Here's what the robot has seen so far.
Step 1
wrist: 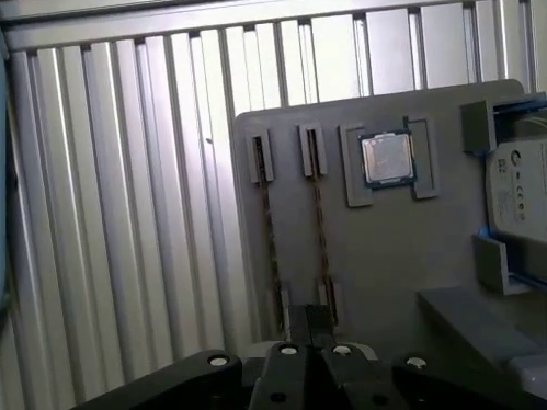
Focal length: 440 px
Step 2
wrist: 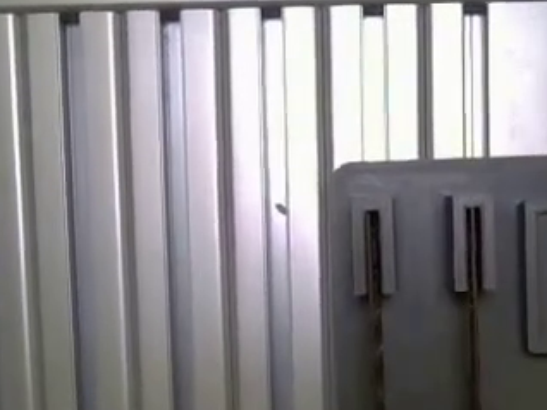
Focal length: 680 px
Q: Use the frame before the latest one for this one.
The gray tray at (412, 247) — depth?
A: Somewhere near 12 in.
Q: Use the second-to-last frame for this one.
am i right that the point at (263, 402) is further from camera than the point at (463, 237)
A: nope
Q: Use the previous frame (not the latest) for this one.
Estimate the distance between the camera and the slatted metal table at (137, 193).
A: Roughly 12 in from the viewpoint.
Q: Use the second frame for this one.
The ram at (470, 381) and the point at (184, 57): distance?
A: My estimate is 7 in.
